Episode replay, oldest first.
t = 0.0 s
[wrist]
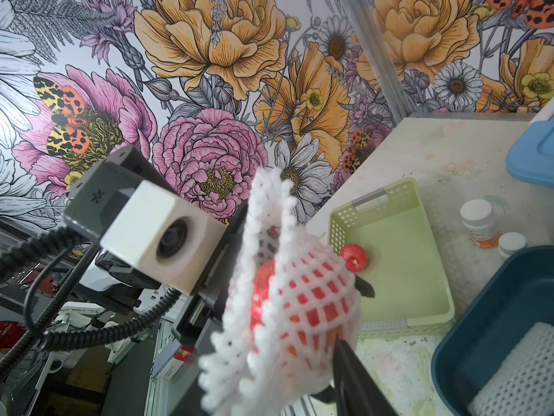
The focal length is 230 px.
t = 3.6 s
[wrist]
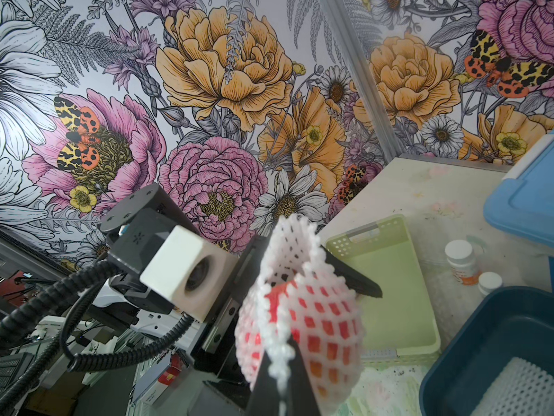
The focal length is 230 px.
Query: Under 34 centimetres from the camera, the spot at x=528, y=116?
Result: Nope.
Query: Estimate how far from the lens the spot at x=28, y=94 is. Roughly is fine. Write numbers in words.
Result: Fifty-two centimetres.
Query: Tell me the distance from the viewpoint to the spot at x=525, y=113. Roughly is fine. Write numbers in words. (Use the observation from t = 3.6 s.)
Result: Forty-eight centimetres.
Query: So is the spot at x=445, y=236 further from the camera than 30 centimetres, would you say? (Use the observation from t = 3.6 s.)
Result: Yep.
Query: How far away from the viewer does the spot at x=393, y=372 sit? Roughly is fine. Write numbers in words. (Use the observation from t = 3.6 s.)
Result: Forty-one centimetres.
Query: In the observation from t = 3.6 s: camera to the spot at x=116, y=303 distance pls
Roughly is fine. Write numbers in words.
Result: Forty-three centimetres.
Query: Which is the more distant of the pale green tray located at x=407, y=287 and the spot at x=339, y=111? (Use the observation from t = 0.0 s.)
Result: The spot at x=339, y=111.
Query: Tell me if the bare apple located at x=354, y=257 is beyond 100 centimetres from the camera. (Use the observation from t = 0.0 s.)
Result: Nope.
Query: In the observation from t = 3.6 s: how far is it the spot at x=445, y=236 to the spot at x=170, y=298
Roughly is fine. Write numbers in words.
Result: Sixty centimetres.
